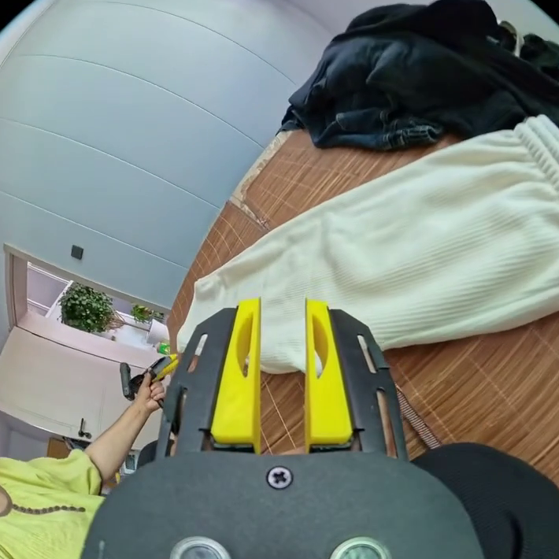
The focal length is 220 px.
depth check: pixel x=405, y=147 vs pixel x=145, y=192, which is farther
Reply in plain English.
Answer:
My answer is pixel x=145, y=192.
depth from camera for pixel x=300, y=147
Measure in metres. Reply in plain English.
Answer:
Approximately 0.573m.
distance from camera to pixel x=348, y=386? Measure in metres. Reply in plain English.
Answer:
The depth is 0.067m.
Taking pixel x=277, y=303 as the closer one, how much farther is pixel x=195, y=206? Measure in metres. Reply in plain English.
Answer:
0.821m, approximately.
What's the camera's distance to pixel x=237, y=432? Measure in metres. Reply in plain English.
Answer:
That's 0.054m.
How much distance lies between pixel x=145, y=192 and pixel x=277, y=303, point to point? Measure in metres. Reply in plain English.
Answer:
Estimated: 1.123m.
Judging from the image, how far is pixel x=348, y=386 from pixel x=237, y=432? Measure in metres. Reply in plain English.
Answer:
They're about 0.040m apart.
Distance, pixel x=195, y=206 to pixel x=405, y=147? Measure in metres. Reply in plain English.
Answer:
1.112m or so.
